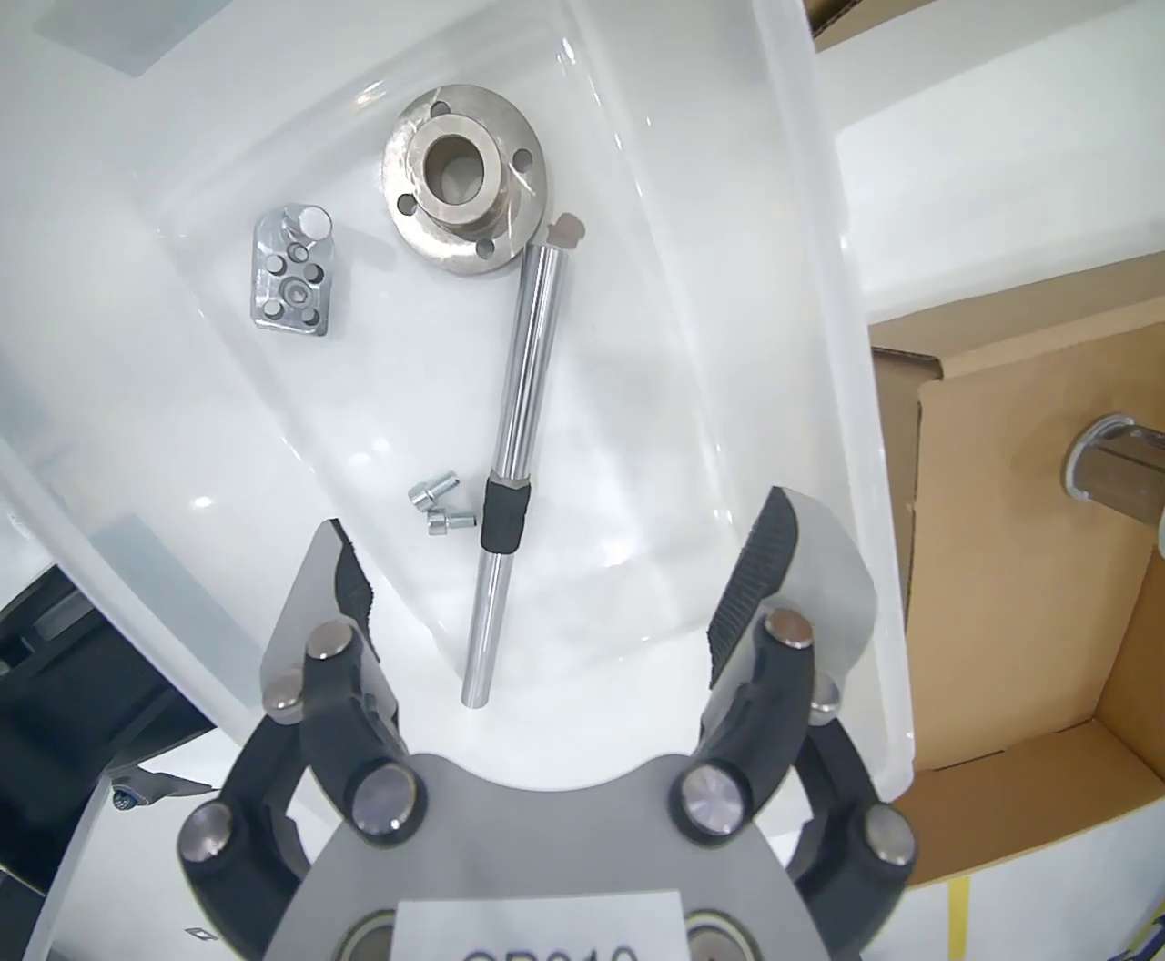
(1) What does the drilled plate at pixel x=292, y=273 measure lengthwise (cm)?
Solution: 4.6
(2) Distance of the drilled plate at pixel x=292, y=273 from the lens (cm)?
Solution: 16.1
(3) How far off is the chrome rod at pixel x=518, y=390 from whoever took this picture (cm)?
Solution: 18.1
